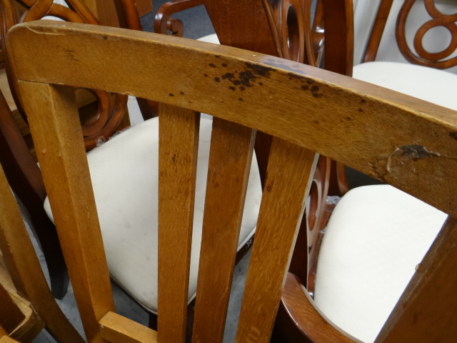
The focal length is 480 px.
the white upholstered seat cushion at 141,201 width across: 43.4 cm.
depth at the white upholstered seat cushion at 141,201: 98.1 cm.
